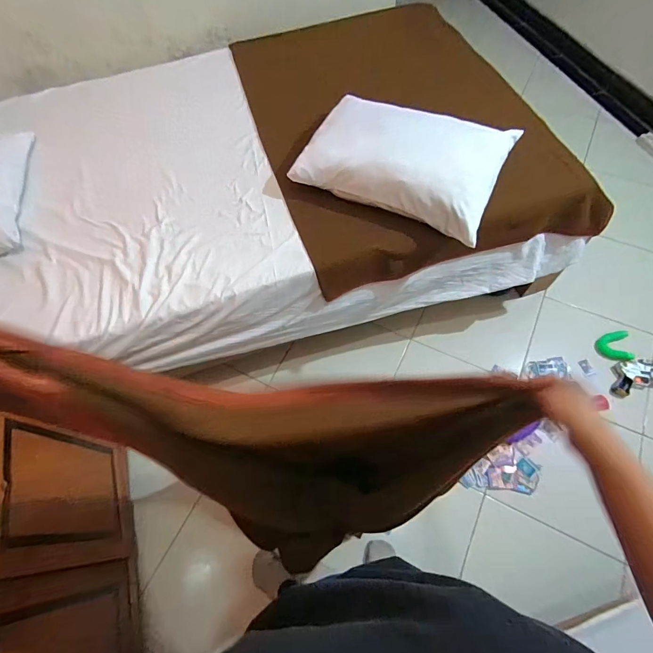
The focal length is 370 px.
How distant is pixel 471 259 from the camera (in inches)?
45.16

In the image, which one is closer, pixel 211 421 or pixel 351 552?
pixel 211 421

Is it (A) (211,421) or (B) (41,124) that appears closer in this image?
(A) (211,421)

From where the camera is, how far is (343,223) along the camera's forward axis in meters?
0.936

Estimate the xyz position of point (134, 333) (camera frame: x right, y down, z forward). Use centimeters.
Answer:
(-47.7, 1.8, 92.2)

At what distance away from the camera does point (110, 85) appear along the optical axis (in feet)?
4.741

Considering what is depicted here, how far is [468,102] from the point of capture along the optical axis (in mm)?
1298

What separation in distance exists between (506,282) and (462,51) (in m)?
0.848

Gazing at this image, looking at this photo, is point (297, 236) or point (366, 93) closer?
point (297, 236)

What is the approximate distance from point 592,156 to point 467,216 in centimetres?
154.2

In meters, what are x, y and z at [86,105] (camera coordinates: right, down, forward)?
(-0.888, -0.820, 1.378)

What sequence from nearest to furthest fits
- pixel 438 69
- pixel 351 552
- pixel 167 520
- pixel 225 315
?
1. pixel 225 315
2. pixel 351 552
3. pixel 167 520
4. pixel 438 69

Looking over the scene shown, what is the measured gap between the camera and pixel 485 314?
145.7 cm

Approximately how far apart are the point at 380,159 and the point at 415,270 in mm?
316

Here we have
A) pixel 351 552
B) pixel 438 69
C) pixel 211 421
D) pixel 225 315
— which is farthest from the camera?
pixel 438 69

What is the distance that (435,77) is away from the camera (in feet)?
4.456

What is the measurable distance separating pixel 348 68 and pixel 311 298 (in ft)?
3.350

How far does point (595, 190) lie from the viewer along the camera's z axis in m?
1.079

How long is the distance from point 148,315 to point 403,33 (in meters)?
1.381

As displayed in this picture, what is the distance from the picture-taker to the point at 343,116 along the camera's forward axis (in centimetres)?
105.3

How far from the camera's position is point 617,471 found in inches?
15.22

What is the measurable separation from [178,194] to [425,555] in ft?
4.228

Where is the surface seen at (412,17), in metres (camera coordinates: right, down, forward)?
(0.319, -1.146, 1.380)
